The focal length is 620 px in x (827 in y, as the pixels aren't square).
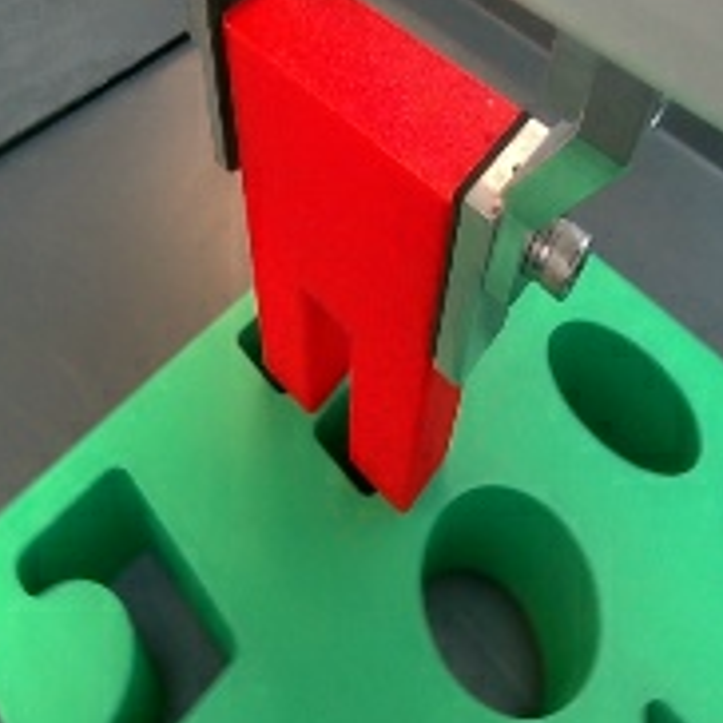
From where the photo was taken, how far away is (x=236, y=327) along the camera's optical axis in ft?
0.715

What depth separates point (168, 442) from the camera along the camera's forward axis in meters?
0.195

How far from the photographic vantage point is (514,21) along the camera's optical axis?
0.413 meters

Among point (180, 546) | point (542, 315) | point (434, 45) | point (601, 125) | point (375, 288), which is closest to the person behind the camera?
point (601, 125)

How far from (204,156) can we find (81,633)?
0.218 meters

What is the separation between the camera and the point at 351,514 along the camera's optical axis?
190 millimetres

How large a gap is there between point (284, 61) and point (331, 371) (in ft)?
0.289

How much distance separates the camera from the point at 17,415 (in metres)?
0.251

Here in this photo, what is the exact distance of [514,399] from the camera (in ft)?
0.704

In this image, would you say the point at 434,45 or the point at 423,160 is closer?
the point at 423,160

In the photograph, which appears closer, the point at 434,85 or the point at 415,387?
the point at 434,85

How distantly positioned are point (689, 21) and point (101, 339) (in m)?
0.257

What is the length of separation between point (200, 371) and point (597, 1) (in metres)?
0.164

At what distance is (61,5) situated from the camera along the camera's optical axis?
0.336 metres

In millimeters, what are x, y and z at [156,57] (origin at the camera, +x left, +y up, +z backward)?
(125, 140, -369)

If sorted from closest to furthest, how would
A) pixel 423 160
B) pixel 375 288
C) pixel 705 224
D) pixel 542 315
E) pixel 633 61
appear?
1. pixel 633 61
2. pixel 423 160
3. pixel 375 288
4. pixel 542 315
5. pixel 705 224

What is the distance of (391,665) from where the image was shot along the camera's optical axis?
0.170 meters

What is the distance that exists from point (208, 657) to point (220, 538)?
0.161 ft

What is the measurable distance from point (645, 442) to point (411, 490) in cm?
11.4

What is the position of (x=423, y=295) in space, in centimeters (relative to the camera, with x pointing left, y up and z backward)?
(-1.2, 1.0, -12.5)

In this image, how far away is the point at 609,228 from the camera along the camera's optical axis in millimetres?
333

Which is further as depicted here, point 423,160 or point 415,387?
point 415,387

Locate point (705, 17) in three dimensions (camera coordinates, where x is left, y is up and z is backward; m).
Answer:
(-0.034, 0.026, -0.064)
